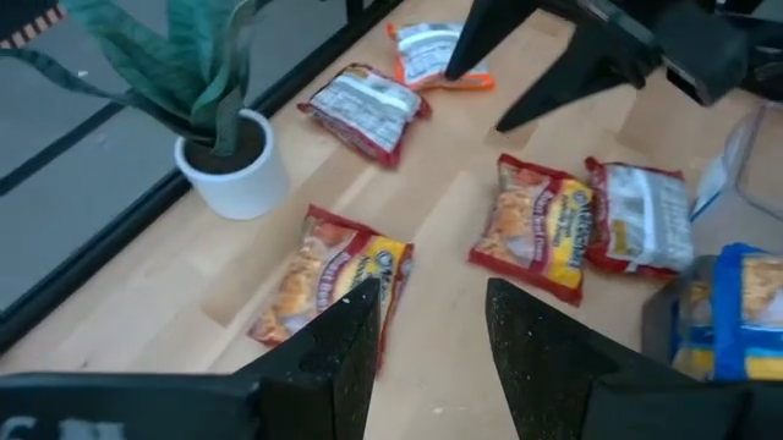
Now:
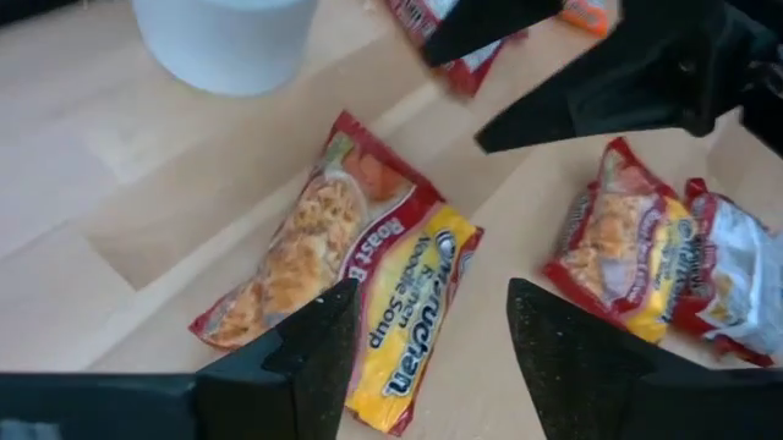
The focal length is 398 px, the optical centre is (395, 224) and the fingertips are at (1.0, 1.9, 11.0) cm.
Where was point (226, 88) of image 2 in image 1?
[252, 214]
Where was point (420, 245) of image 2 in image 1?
[362, 262]
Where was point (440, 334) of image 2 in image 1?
[393, 312]
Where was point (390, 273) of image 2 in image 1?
[345, 282]
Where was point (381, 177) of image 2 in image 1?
[334, 233]
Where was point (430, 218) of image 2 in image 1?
[368, 246]
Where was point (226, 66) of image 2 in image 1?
[246, 203]
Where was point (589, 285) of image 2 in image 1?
[505, 258]
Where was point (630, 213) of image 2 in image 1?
[524, 200]
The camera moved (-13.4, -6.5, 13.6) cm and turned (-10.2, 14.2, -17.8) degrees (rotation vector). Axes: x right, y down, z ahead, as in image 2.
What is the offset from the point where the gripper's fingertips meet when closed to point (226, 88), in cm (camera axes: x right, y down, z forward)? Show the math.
Same point in image 1: (252, 214)
Lens distortion: small
Corrected for the turn = (252, 214) rotated by (10.2, -14.2, 17.8) degrees = (145, 68)
Parallax in x = 145 − 226 = -81 px
Pixels from centre = 145 − 395 = -250 px
Depth = (focal length × move right − pixels from centre × move ahead) / parallax = (398 × (-13.4) − (-250) × 13.6) / (-81) = (-5333.2 − (-3400)) / (-81) = -1933.2 / (-81) = 23.9 cm
Right of the camera = (x − centre x) × depth / focal length = (226 − 395) × 23.9 / 398 = -10.1 cm
Down from the camera = (y − centre y) × depth / focal length = (88 − 224) × 23.9 / 398 = -8.2 cm
Offset = (right, down, depth) − fingertips = (-10.1, -8.2, 23.9) − (1.0, 1.9, 11.0) = (-11.1, -10.1, 12.9) cm
Is that point where the fingertips would close? no
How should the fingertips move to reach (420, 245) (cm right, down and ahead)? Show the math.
Same point in image 1: (362, 262)
Lens distortion: small
Corrected for the turn = (362, 262) rotated by (10.2, -14.2, 17.8) degrees = (260, 163)
Parallax in x = 260 − 420 = -160 px
Pixels from centre = 260 − 395 = -135 px
Depth = (focal length × move right − pixels from centre × move ahead) / parallax = (398 × (-13.4) − (-135) × 13.6) / (-160) = (-5333.2 − (-1836)) / (-160) = -3497.2 / (-160) = 21.9 cm
Right of the camera = (x − centre x) × depth / focal length = (420 − 395) × 21.9 / 398 = 1.4 cm
Down from the camera = (y − centre y) × depth / focal length = (245 − 224) × 21.9 / 398 = 1.2 cm
Offset = (right, down, depth) − fingertips = (1.4, 1.2, 21.9) − (1.0, 1.9, 11.0) = (0.4, -0.7, 10.9) cm
Is that point where the fingertips would close? no
